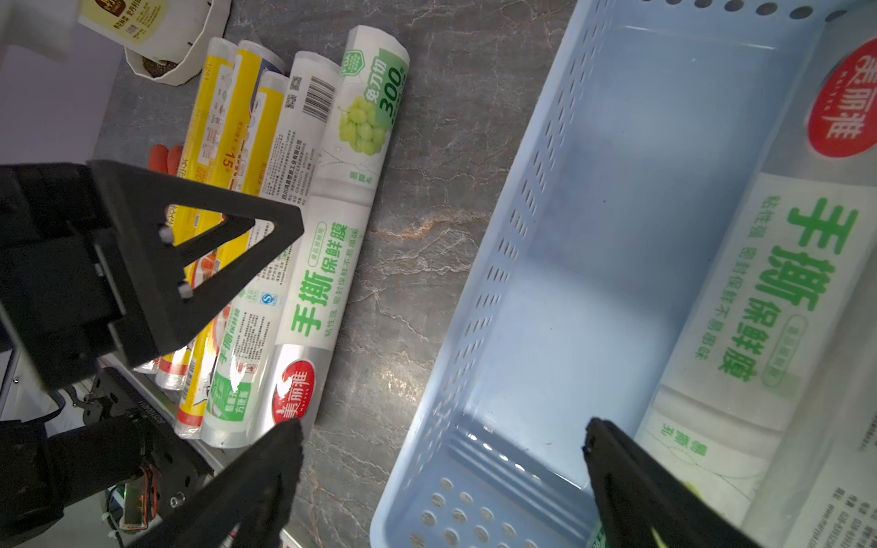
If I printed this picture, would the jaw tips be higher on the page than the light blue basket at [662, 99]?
No.
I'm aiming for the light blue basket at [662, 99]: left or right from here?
I'm going with right.
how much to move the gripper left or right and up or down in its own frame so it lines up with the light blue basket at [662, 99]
Go 140 millimeters right and 90 millimeters up.
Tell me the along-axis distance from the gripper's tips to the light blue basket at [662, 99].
About 157 millimeters.
